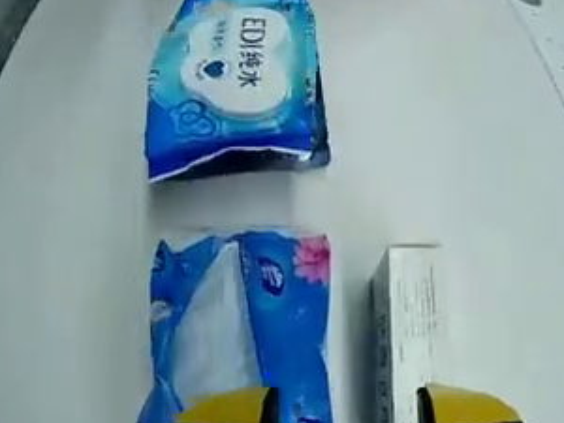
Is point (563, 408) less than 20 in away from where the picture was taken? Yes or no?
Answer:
Yes.
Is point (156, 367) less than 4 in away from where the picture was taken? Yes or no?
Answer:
No.
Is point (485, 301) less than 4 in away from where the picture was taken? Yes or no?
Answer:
No.
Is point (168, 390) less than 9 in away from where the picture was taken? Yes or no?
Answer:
Yes.
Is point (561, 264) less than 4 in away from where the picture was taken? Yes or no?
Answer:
No.
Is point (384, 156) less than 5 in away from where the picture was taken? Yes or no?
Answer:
No.
